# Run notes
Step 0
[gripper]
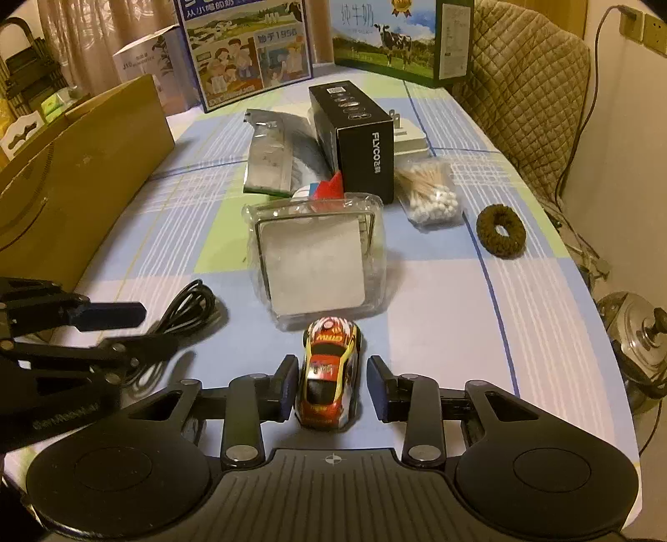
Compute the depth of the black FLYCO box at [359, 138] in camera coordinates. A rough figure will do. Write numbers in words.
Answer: twenty-one centimetres
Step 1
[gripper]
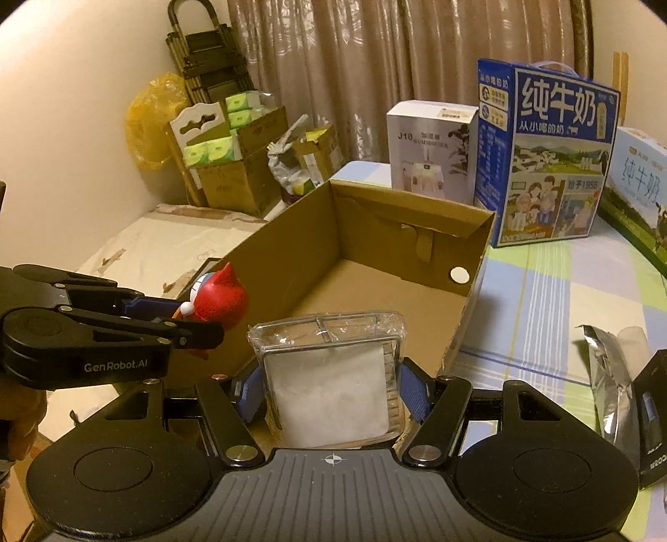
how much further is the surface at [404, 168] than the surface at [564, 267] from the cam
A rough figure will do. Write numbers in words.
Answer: nine centimetres
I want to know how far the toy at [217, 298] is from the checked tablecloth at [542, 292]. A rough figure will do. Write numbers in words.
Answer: forty centimetres
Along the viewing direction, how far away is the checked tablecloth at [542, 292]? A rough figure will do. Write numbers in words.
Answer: thirty-six centimetres
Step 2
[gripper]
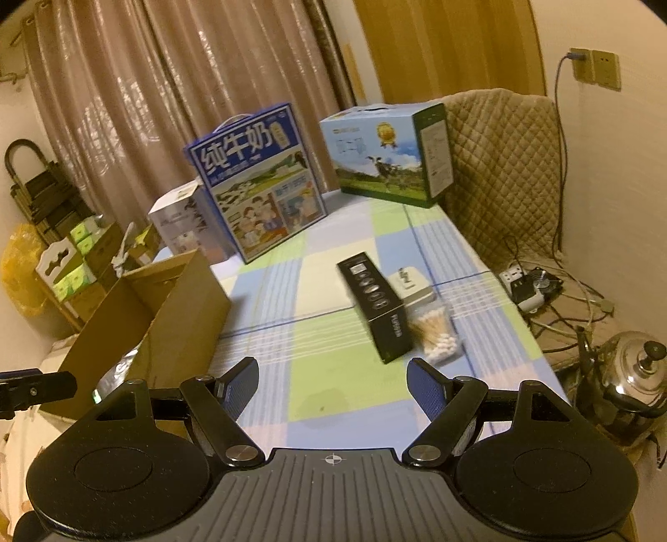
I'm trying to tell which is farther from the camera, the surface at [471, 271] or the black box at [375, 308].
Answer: the surface at [471, 271]
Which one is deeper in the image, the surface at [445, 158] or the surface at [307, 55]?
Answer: the surface at [307, 55]
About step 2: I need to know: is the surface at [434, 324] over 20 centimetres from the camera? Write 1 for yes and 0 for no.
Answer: 1
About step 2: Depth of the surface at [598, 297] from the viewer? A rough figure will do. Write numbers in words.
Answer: sixty-five centimetres
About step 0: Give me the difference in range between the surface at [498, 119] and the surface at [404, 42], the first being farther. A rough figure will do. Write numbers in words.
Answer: nineteen centimetres
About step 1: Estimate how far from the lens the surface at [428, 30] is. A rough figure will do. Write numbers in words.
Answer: ninety-nine centimetres
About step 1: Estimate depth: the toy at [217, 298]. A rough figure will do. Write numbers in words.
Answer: twenty centimetres
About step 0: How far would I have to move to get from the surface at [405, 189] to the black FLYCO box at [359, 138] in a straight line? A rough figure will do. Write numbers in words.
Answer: seven centimetres
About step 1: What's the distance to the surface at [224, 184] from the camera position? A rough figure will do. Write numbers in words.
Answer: one hundred sixteen centimetres
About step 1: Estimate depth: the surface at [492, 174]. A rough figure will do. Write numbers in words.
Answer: thirty-nine centimetres
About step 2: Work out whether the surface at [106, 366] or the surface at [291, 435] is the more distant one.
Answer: the surface at [106, 366]
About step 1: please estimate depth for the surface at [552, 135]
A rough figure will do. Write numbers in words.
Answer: thirty-one centimetres
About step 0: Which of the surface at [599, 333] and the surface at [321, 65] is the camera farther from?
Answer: the surface at [321, 65]
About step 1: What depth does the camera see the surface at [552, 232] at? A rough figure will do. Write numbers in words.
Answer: forty-two centimetres
